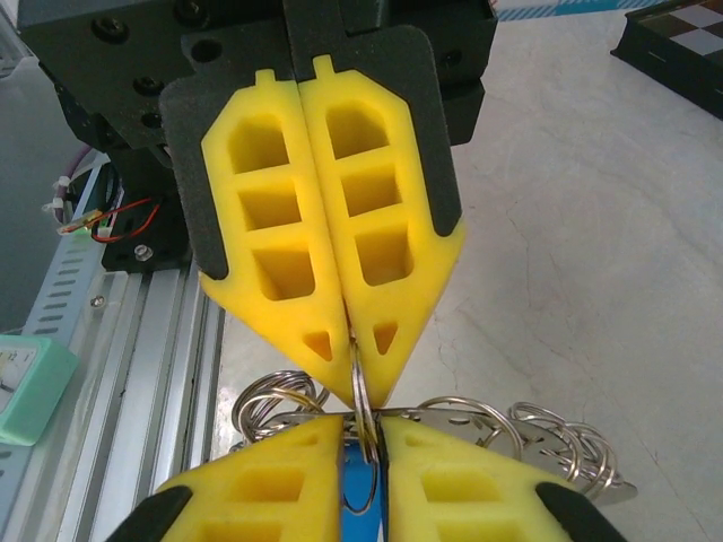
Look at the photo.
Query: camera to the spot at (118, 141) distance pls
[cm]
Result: 32.0 cm
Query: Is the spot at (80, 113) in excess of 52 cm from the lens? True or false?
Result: false
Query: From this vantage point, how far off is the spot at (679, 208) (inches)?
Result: 14.0 in
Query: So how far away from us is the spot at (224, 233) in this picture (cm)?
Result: 8.3 cm
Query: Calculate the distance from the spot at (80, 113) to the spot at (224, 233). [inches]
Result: 11.7 in
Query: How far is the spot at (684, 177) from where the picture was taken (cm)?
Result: 37.7 cm
